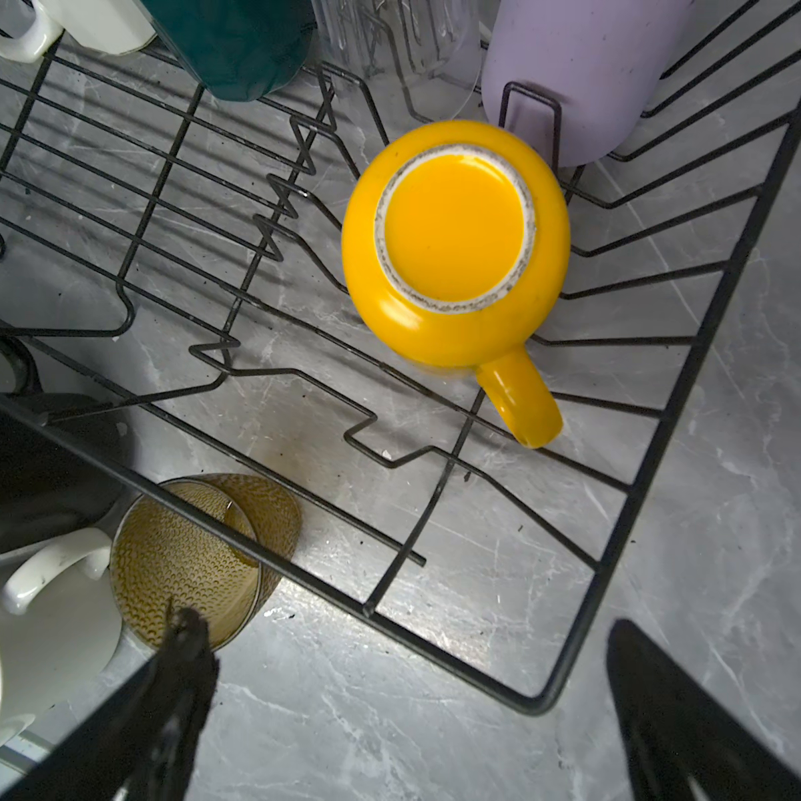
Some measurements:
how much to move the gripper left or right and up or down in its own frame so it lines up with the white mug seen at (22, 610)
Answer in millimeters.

left: 185 millimeters, then down: 102 millimeters

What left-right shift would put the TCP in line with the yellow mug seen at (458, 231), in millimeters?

right: 19 millimeters

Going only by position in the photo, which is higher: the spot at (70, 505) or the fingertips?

the spot at (70, 505)

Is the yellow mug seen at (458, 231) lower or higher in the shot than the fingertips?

higher

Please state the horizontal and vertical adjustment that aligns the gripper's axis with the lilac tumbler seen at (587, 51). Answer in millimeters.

right: 72 millimeters, then up: 118 millimeters

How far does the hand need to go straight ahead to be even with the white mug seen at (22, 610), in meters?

about 0.089 meters

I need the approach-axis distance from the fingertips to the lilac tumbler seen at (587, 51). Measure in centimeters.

about 14.5 centimeters

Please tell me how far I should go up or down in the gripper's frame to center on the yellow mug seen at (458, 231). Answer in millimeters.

up: 64 millimeters

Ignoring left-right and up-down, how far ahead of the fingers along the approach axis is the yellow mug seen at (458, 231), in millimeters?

about 87 millimeters

